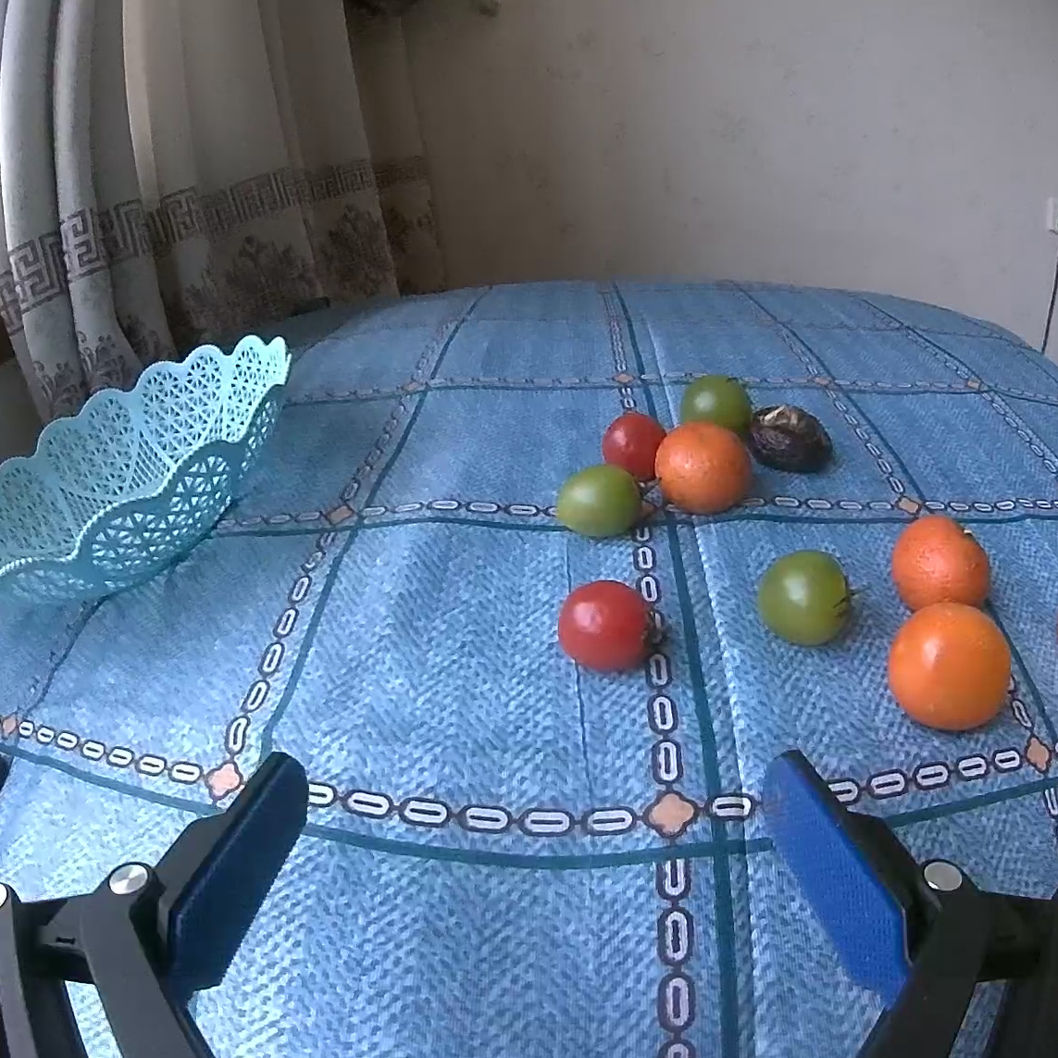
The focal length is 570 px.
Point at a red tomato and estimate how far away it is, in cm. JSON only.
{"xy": [601, 621], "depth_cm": 15.8}
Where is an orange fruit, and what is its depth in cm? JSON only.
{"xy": [951, 654], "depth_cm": 12.3}
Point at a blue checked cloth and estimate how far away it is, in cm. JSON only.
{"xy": [534, 942], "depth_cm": 11.4}
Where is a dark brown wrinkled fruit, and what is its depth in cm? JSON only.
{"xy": [786, 437], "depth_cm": 22.7}
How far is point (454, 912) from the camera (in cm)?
12.0
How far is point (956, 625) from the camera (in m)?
0.125
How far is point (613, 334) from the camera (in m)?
0.370
